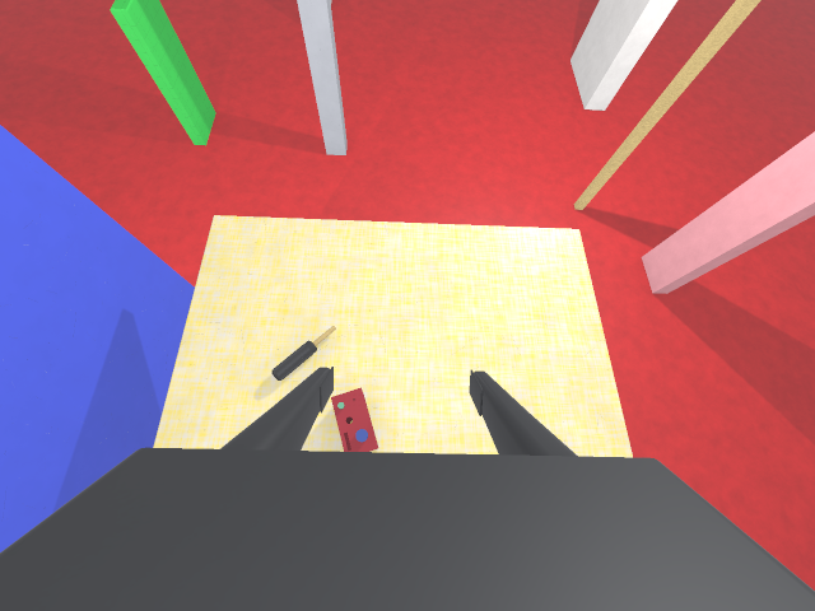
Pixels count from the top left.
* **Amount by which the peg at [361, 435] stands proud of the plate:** 1 cm
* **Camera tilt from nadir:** 23°
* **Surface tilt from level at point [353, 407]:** 1°
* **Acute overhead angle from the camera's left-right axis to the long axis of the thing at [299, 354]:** 44°
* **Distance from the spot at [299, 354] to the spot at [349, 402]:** 12 cm
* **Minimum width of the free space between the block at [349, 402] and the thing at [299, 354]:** 8 cm
